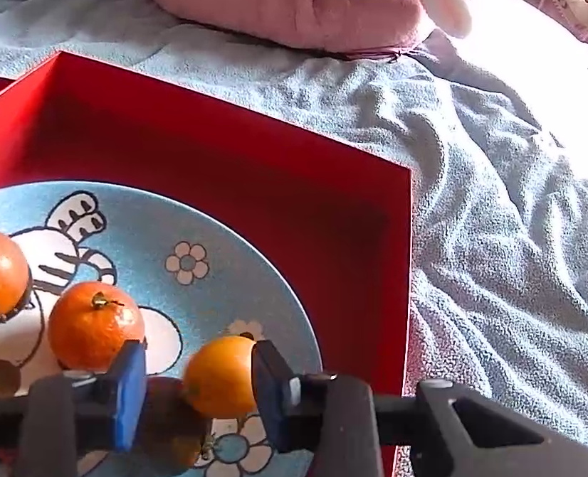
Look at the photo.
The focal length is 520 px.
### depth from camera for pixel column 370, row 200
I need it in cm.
32 centimetres

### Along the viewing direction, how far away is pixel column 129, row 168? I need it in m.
0.31 metres

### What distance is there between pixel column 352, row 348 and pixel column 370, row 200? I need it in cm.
10 centimetres

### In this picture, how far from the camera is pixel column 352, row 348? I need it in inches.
10 inches

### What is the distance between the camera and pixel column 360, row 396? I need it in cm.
9 centimetres

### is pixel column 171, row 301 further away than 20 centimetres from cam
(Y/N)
Y

